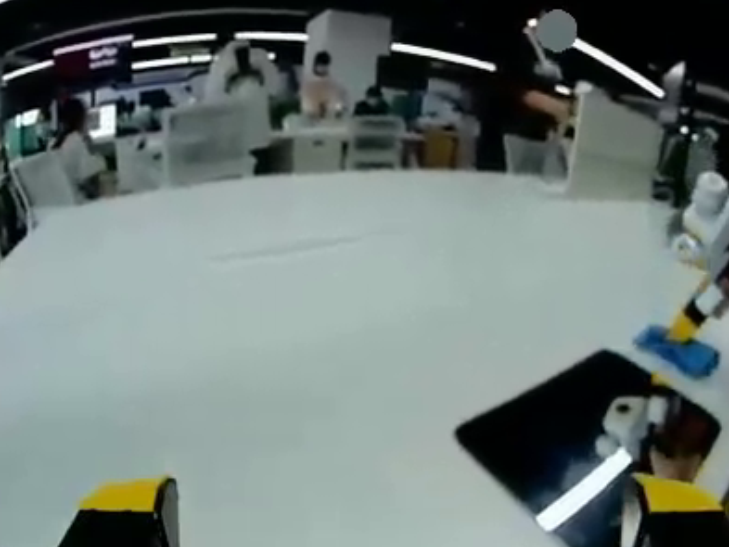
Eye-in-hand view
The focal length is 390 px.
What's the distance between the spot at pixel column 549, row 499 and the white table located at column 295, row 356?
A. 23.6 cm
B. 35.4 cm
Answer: A.
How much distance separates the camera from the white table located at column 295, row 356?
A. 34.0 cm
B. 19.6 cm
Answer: A.
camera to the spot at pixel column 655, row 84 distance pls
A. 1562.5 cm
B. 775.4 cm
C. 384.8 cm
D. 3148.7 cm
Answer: C.
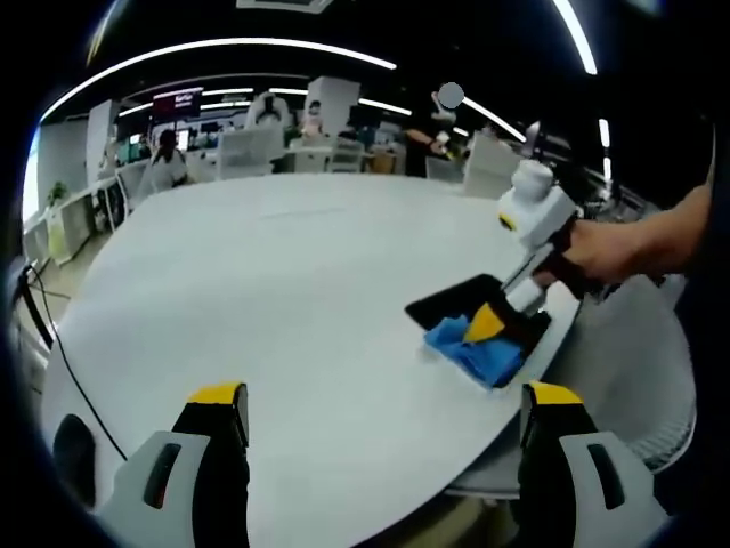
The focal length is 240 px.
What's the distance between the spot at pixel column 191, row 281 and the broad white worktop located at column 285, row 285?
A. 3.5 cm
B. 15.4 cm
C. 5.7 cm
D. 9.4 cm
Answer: B.
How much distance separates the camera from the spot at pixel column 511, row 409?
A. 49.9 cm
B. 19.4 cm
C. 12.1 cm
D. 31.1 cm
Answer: B.
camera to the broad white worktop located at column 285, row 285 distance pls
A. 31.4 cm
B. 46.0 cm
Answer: A.
